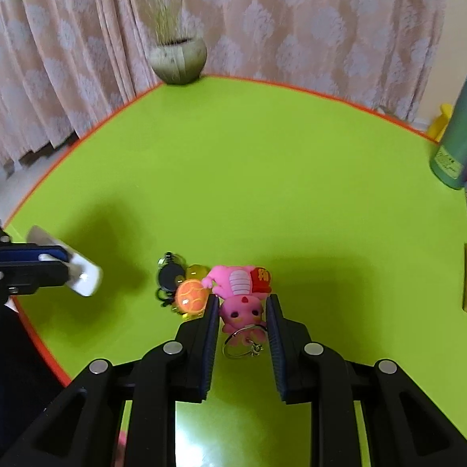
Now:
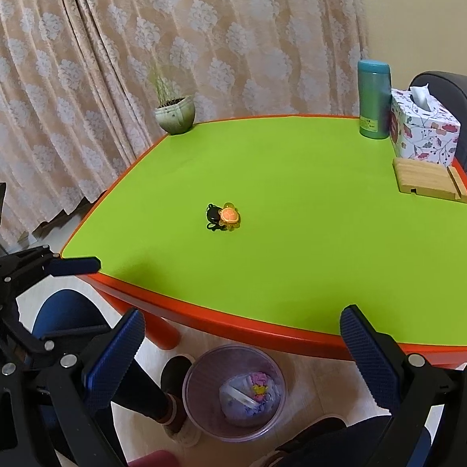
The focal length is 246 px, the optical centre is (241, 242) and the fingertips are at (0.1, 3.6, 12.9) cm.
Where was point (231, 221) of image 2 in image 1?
[192, 311]
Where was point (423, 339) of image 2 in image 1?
out of view
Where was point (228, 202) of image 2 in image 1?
[199, 265]
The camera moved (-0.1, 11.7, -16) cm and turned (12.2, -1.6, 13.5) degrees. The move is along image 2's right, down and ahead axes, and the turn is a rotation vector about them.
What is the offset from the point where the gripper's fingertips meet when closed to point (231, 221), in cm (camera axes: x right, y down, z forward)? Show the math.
Same point in image 1: (192, 311)
Lens distortion: small
With the camera's turn undone = (192, 311) rotated by (-12.2, 1.6, -13.5) degrees = (220, 381)
Parallax in y = 381 - 221 = 160 px
Pixels from centre = 381 - 242 = 139 px
Depth = (focal length * move down - pixels from centre * move ahead) / parallax = (246 * 11.7 - 139 * (-16)) / 160 = (2878.2 - (-2224)) / 160 = 5102.2 / 160 = 31.9 cm
Right of the camera = (x - centre x) * depth / focal length = (231 - 241) * 31.9 / 246 = -1.3 cm
Down from the camera = (y - centre y) * depth / focal length = (221 - 242) * 31.9 / 246 = -2.7 cm
Offset = (right, down, depth) - fingertips = (-1.3, -2.7, 31.9) - (0.1, 3.6, 12.9) = (-1.4, -6.3, 19.0) cm
Would the fingertips close on that exact spot? no
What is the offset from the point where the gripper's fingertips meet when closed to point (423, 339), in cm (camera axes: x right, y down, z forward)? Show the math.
Same point in image 1: out of view, so can't triangulate
Depth by eye ≈ 17.1 cm
Right of the camera ≈ 17.2 cm
Down from the camera ≈ 9.3 cm
Offset = (right, down, depth) - fingertips = (17.2, 9.3, 17.1) - (0.1, 3.6, 12.9) = (17.1, 5.7, 4.2) cm
Would the fingertips close on that exact spot? no
